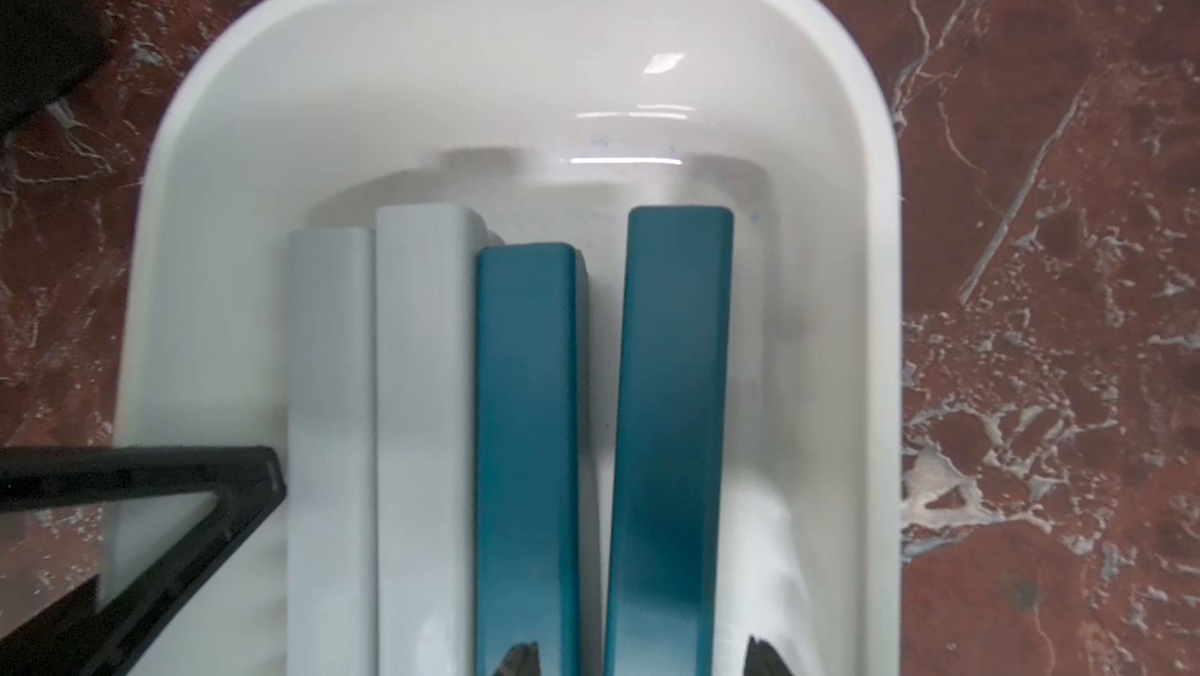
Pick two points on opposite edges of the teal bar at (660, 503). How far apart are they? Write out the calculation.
Actual size ~ 2.6 cm
Edges: (613, 501), (718, 506)
Size in the image = sqrt((718 - 613)**2 + (506 - 501)**2) = 105 px
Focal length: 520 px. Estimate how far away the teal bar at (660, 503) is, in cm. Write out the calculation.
Distance from the camera = focal length * actual size / size in the image = 520 * 2.6 / 105 = 12.9 cm
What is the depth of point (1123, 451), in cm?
14.7
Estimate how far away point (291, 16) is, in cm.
12.1
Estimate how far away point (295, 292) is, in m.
0.143
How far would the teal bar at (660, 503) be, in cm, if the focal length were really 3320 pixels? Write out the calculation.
Distance from the camera = focal length * actual size / size in the image = 3320 * 2.6 / 105 = 82.2 cm
